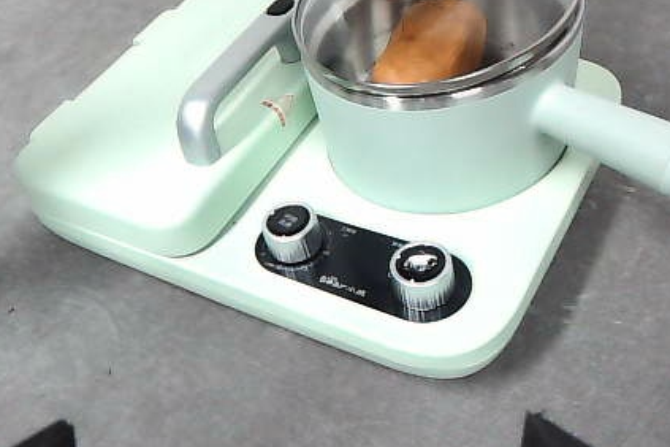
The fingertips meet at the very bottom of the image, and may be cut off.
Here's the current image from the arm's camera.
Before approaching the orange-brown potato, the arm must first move 78 mm to the right and 48 mm up.
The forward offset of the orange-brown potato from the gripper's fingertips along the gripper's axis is 314 mm.
